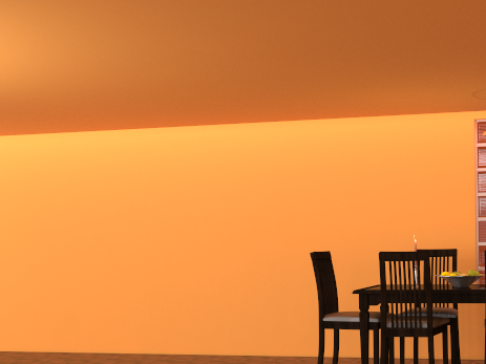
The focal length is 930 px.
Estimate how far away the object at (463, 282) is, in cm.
559.7
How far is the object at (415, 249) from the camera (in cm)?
558.3
